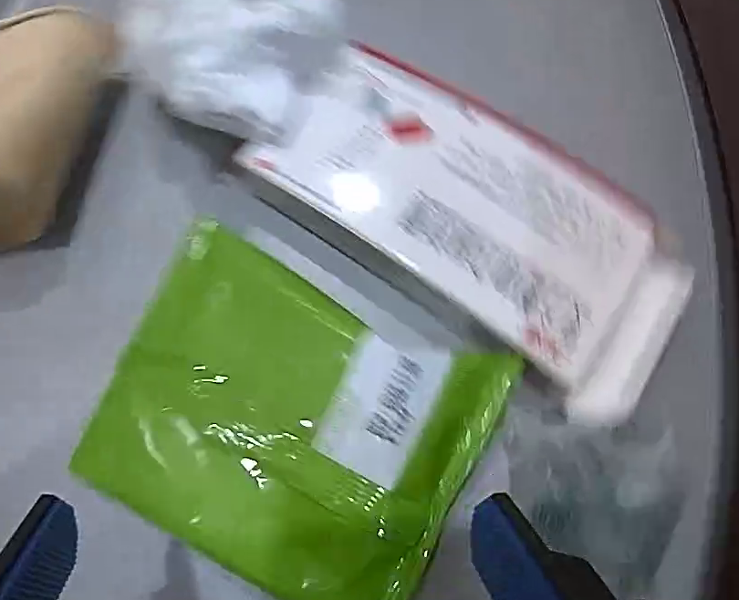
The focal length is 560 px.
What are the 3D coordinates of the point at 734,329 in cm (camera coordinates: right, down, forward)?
(13.8, 0.7, 17.8)

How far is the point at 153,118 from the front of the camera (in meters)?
0.207

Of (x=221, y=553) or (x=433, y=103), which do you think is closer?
(x=221, y=553)

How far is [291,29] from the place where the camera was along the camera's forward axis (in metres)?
0.171

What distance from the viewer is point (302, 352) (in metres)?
0.162

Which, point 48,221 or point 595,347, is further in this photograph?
point 48,221

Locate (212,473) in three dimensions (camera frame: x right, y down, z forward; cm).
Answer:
(-4.4, 5.0, 15.1)

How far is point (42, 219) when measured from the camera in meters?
0.179

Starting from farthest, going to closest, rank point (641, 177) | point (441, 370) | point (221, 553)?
point (641, 177)
point (441, 370)
point (221, 553)

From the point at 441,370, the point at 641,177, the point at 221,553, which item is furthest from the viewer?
the point at 641,177

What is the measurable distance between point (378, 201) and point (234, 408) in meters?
0.075

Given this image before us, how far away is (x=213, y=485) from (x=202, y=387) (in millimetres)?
29

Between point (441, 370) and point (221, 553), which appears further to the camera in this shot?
point (441, 370)

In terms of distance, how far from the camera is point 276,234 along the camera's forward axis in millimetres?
189

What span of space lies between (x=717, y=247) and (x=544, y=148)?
8.4cm

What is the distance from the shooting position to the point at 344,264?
0.606 feet

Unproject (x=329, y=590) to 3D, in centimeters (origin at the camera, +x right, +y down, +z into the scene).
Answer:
(-0.9, 8.0, 14.0)

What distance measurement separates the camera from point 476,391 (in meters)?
0.155

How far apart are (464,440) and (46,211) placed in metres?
0.161

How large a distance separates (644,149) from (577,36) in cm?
6.4

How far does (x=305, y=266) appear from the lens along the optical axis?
184 millimetres

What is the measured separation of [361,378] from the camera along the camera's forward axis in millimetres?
161
